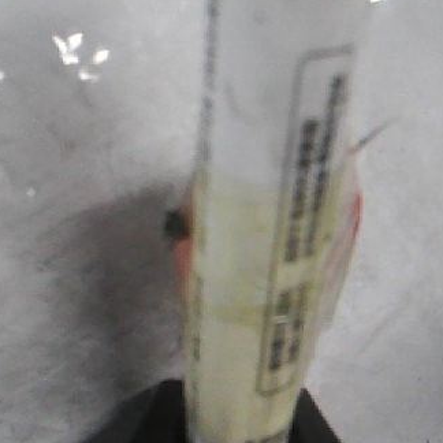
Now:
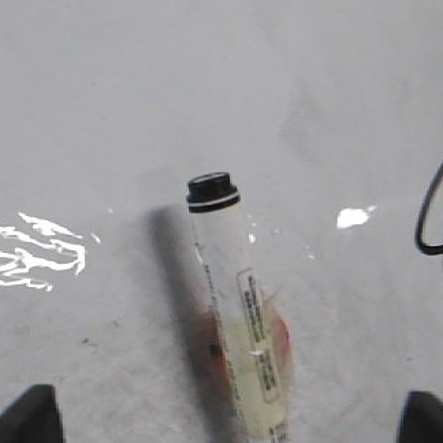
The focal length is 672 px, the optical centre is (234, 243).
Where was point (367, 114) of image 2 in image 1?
out of view
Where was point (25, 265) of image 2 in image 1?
out of view
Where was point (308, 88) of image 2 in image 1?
out of view
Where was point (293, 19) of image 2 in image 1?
out of view
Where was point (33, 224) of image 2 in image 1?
out of view
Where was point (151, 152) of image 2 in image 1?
out of view
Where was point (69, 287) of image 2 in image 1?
out of view
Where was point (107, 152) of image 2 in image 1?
out of view
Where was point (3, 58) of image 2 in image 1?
out of view
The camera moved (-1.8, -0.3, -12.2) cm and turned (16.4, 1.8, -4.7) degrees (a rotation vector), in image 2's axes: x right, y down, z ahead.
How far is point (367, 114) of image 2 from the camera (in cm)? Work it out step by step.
Same point in image 1: out of view, so can't triangulate
Depth ≈ 25.9 cm
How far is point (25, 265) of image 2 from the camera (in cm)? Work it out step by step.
Same point in image 1: out of view, so can't triangulate
Depth ≈ 19.1 cm
